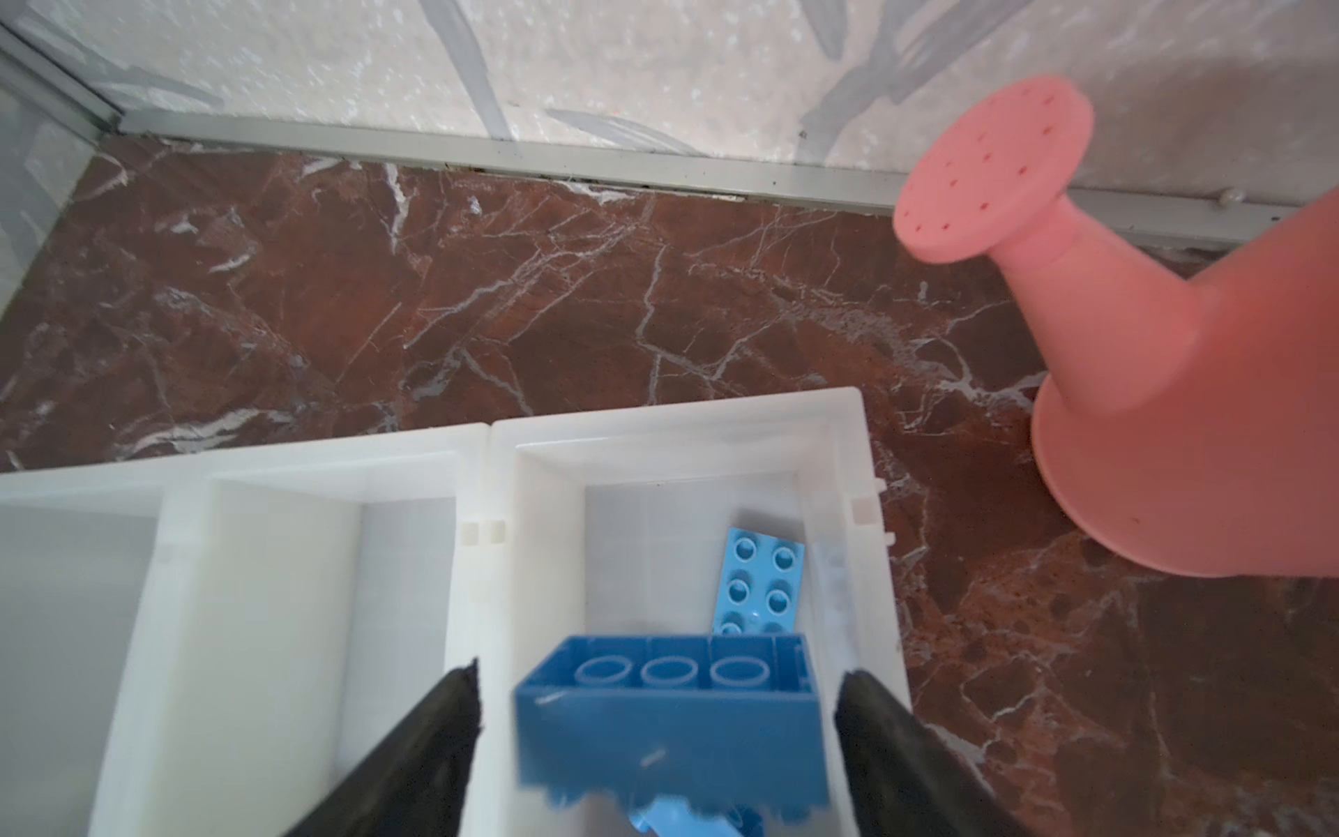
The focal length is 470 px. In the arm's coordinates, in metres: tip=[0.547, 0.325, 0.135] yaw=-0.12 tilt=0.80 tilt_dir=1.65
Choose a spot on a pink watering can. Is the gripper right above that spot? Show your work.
Pink watering can: pixel (1160, 405)
Going straight down, the gripper lands at: (654, 683)
Offset right in the image ≈ 0.144 m
Offset up in the image ≈ 0.065 m
Image right, in the arm's axes = (cos(yaw), sin(yaw)) = (cos(-0.12), sin(-0.12)) = (0.993, -0.120)
Image up, in the arm's axes = (-sin(yaw), cos(yaw)) = (0.120, 0.993)
Move = offset right · image right + offset up · image up = 0.144 · (0.993, -0.120) + 0.065 · (0.120, 0.993) = (0.151, 0.047) m
Target = tip + move = (0.547, 0.325) + (0.151, 0.047) = (0.698, 0.372) m
Length of the move = √(0.151² + 0.047²) = 0.158 m
Lined up (within 0.02 m)? 0.158 ≥ 0.02, so no
